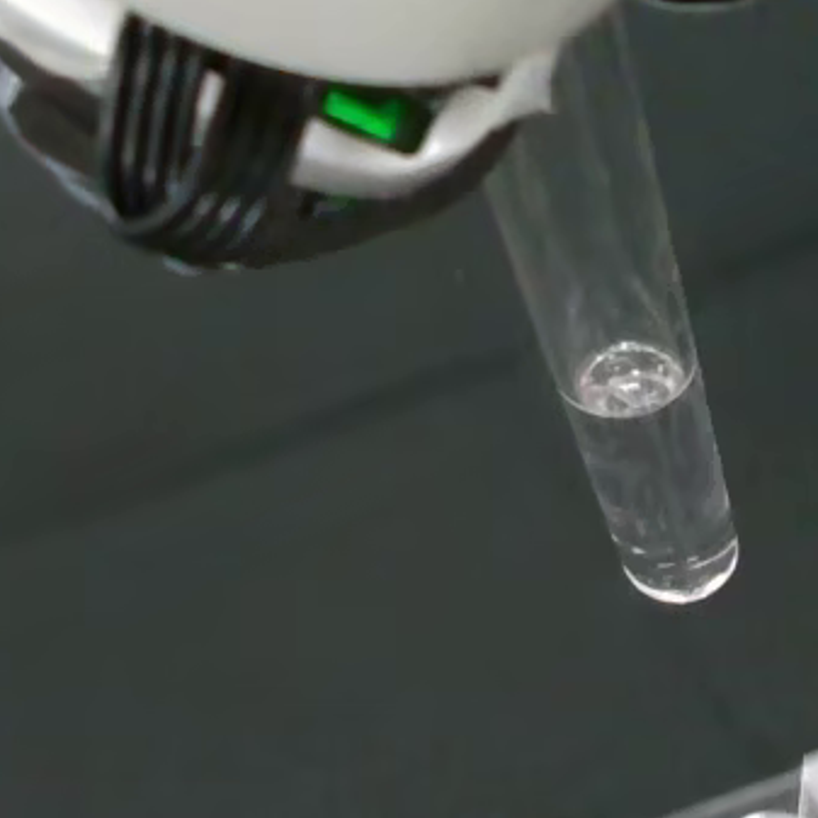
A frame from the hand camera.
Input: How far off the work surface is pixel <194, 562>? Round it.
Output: 0.00 meters
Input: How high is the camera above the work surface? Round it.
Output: 0.31 meters
